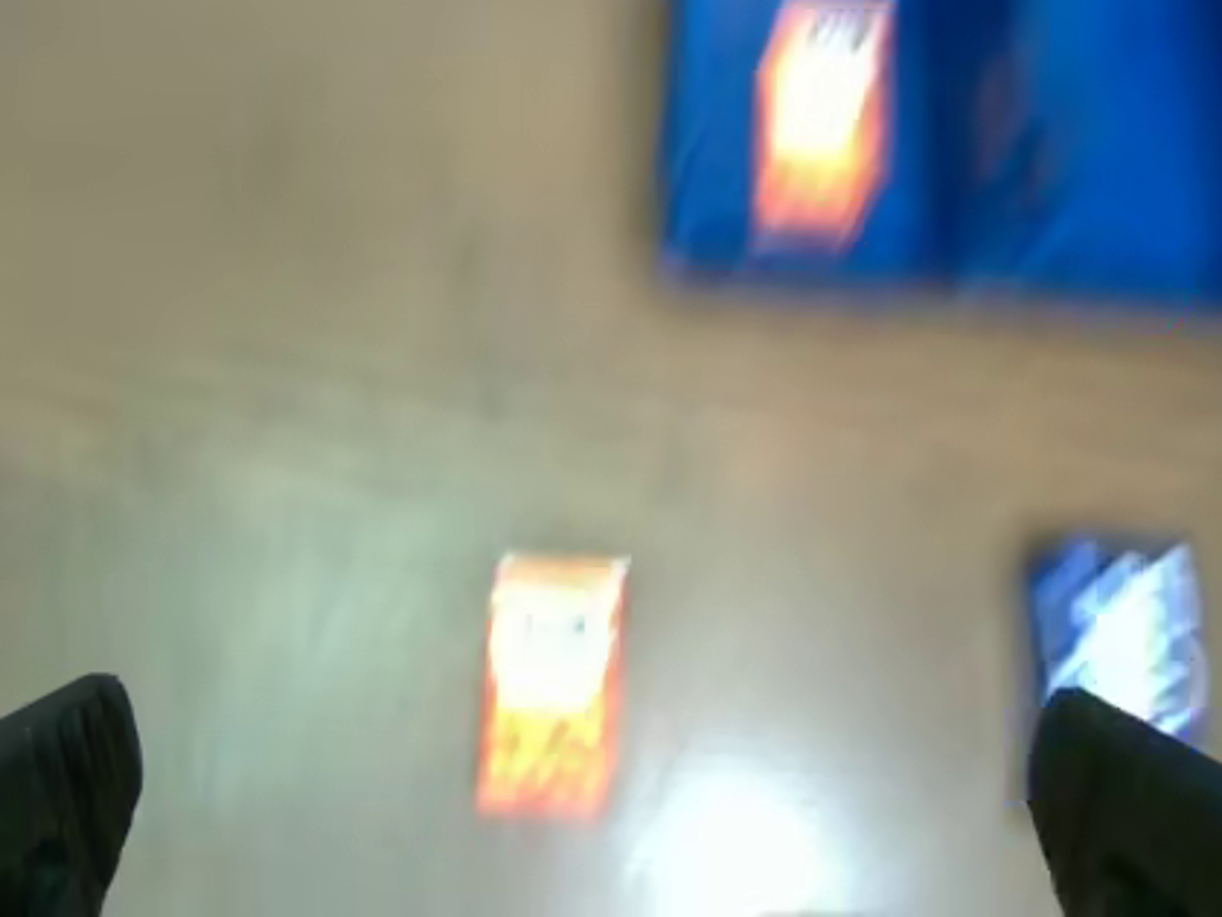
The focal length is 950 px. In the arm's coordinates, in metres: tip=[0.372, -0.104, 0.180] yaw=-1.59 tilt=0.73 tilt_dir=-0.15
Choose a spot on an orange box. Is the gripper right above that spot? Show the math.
Orange box: at (557, 612)
Where the gripper would land: (530, 675)
Error right in the picture ≈ 0.007 m
Error up in the picture ≈ 0.017 m
Picture right, in the arm's axes = (cos(yaw), sin(yaw)) = (cos(-1.59), sin(-1.59)) = (-0.019, -1.000)
Picture up, in the arm's axes = (-sin(yaw), cos(yaw)) = (1.000, -0.019)
Move = error right * picture right + error up * picture up = 0.007 * (-0.019, -1.000) + 0.017 * (1.000, -0.019) = (0.017, -0.007) m
Target = tip + move = (0.372, -0.104) + (0.017, -0.007) = (0.389, -0.111) m
Distance to move = sqrt(0.017^2 + (-0.007)^2) = 0.018 m
Lined up (within 0.02 m)? 0.018 < 0.02, so yes
